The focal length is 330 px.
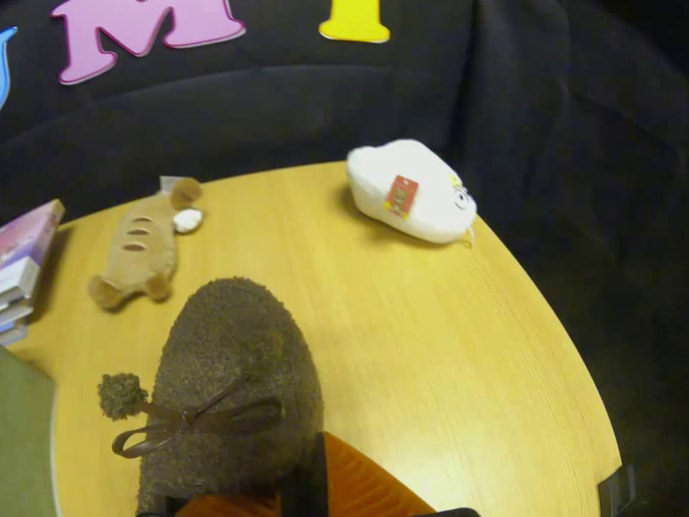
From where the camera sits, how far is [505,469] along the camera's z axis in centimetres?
22.6

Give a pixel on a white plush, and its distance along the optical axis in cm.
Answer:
(409, 191), 36.7 cm

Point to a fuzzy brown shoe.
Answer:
(229,384)

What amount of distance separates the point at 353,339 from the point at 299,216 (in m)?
0.259

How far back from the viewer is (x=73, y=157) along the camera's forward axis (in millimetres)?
489

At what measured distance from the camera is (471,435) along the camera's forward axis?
0.844ft

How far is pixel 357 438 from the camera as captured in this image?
25.8 centimetres

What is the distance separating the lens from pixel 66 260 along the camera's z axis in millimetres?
437

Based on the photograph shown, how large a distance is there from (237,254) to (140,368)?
0.220 metres

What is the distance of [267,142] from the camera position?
26.92 inches

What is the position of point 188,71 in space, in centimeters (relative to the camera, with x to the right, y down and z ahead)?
(-27.8, -43.4, 48.7)

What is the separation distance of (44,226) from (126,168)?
0.259 meters

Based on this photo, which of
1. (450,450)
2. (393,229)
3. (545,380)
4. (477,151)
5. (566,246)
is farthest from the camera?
(477,151)

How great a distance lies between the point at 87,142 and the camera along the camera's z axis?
0.485m

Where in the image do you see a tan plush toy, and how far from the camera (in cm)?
[139,248], 36.9 cm

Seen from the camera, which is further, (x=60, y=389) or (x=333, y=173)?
(x=333, y=173)

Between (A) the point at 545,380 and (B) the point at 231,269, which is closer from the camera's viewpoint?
(A) the point at 545,380

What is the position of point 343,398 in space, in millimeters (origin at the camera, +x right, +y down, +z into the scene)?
(2, 153, 290)

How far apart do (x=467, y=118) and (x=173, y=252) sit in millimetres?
841

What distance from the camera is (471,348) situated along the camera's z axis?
33.4 centimetres
